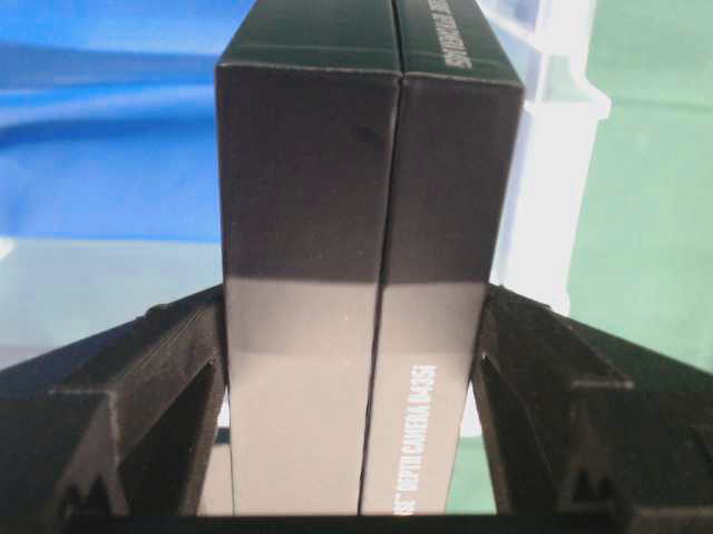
Tell me the distance between the camera and the spot at (289, 49). Tell me briefly.
Roughly 11.2 cm from the viewpoint.
what depth is the spot at (143, 277) at
Tell me briefly.
It's roughly 42.4 cm from the lens.
camera to the spot at (585, 193) distance pls
Tell me briefly.
Its depth is about 41.9 cm.
